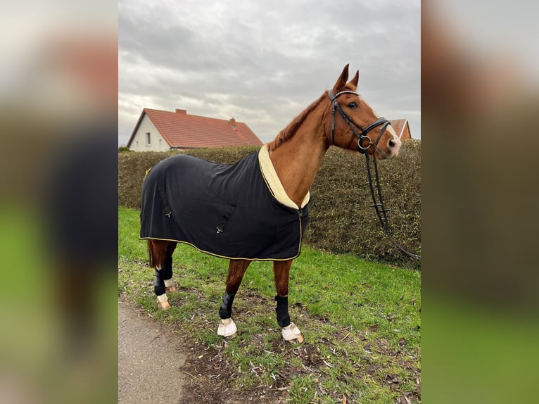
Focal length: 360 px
Question: So which is larger, the chestnut horse or else the black leather bridle at x=363, y=150?
Answer: the chestnut horse

Question: please estimate depth for the black horse blanket
Answer: around 3.38 m

Question: please estimate depth for the black leather bridle at x=363, y=150
Answer: around 2.92 m

